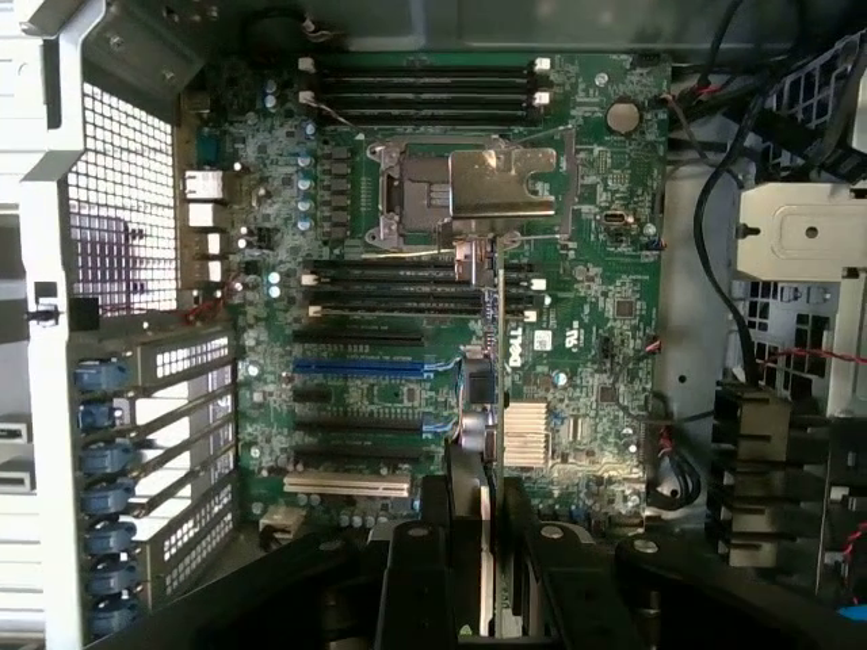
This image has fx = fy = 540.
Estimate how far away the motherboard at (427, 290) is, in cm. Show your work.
Physical span ≈ 28.6 cm
Endpoints: (226, 288), (657, 293)
Span in pixels = sqrt((657 - 226)^2 + (293 - 288)^2) = 431 px
Depth = focal length * physical span / span in pixels = 540 * 28.6 / 431 = 35.8 cm
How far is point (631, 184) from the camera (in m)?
0.340
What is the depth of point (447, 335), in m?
0.358
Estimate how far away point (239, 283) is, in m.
0.356
